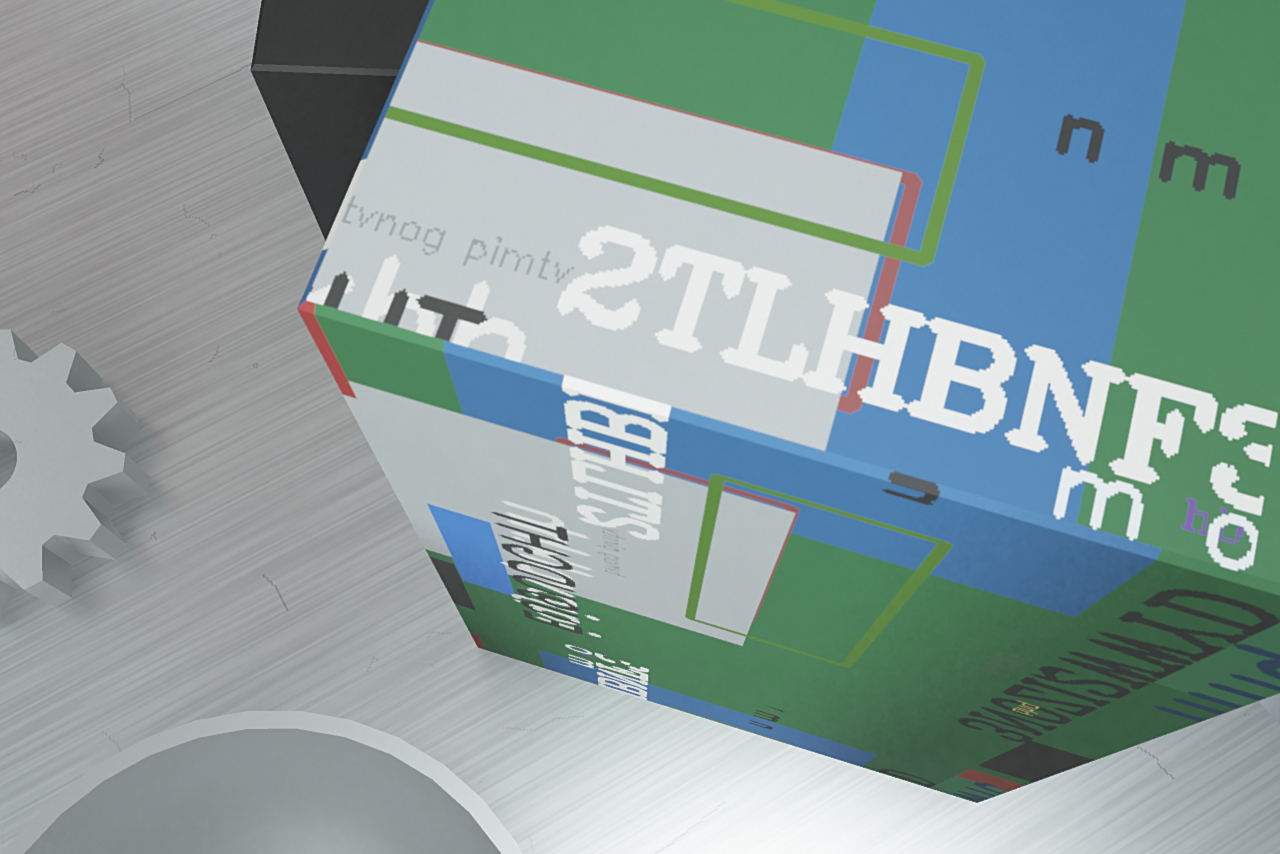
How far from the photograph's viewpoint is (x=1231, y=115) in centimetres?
13.4

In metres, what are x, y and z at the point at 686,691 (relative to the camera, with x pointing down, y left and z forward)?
(0.048, -0.008, 0.252)

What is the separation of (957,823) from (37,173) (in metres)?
0.242

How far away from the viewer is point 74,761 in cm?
27.2

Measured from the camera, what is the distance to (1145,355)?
12.5 cm

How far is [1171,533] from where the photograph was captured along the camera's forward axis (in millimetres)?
119

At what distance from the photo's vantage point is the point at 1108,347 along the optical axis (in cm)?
12.5

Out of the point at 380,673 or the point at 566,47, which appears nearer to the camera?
the point at 566,47

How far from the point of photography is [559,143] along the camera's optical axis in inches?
5.20

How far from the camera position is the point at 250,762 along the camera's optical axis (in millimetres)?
248

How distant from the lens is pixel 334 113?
0.249 m

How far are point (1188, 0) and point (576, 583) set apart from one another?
0.353 feet

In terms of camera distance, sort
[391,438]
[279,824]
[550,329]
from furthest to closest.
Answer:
[279,824]
[391,438]
[550,329]

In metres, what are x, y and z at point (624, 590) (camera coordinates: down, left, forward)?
(0.022, 0.002, 0.192)

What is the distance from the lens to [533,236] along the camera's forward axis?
129 millimetres

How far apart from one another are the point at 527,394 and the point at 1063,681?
78 millimetres

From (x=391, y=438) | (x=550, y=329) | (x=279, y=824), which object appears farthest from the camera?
(x=279, y=824)

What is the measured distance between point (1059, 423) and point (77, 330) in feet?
0.789

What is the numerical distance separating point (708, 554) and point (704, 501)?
2.0cm

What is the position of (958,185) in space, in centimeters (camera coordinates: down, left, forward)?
(-2.3, -3.0, 13.1)

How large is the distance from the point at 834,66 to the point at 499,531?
7.7 cm

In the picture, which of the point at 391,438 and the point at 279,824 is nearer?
the point at 391,438
